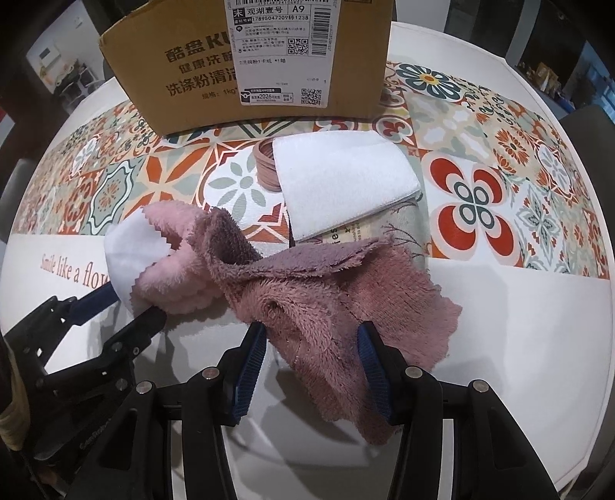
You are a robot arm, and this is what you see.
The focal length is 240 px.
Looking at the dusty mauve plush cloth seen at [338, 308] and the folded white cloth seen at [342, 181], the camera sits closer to the dusty mauve plush cloth.
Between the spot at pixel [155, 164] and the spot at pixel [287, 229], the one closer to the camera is the spot at pixel [287, 229].
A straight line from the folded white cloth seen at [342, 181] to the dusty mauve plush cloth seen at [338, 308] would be 7 centimeters long.
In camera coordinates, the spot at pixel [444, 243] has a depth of 14 centimeters.
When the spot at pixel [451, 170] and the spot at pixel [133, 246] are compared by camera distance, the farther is the spot at pixel [451, 170].
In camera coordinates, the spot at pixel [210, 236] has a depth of 10 centimeters.
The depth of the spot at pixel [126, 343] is 10 centimeters.
